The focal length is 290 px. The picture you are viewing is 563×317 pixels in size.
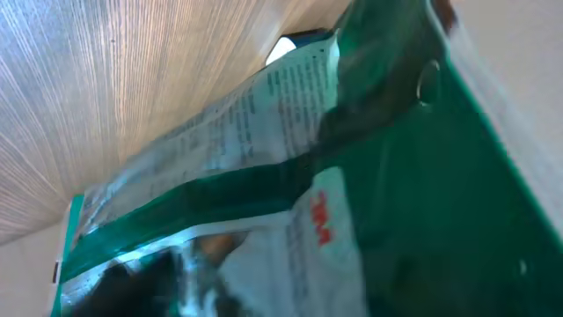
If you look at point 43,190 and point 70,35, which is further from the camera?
point 43,190

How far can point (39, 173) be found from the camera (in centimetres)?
45.2

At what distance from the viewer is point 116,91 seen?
348mm

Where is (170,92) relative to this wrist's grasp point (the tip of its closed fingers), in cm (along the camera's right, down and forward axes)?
(-16.3, -13.1, 32.3)

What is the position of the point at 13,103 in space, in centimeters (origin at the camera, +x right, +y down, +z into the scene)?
(-26.8, -5.6, 28.2)

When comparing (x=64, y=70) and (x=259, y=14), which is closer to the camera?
(x=64, y=70)

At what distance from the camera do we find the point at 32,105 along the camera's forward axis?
29.8 cm

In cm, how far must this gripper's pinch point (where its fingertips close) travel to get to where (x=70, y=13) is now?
25.5

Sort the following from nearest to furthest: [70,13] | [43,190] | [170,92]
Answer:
[70,13], [170,92], [43,190]

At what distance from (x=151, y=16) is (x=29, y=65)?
114 millimetres

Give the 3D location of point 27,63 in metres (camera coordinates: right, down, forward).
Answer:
(-0.222, -0.083, 0.246)

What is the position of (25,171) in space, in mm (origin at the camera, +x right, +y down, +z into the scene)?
(-386, 18, 423)

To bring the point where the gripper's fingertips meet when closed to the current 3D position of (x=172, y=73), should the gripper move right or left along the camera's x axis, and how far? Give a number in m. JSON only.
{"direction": "left", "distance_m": 0.143}

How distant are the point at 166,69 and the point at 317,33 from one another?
24.0cm

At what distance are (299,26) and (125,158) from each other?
42.8 cm

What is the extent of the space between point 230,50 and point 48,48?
205 mm

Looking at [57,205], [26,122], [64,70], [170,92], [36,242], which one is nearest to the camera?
[64,70]

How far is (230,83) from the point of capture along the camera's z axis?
1.606 ft

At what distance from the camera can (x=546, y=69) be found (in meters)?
0.312

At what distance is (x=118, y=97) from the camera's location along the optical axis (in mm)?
361

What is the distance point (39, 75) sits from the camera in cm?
26.4

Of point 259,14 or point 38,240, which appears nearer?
point 259,14

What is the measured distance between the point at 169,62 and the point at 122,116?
0.128 metres

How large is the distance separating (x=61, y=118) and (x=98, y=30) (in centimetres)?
15.7

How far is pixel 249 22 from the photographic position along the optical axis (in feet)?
1.149

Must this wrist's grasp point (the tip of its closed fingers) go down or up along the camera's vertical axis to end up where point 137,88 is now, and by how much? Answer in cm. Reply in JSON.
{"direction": "up", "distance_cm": 12.5}

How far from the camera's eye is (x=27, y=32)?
0.719 ft
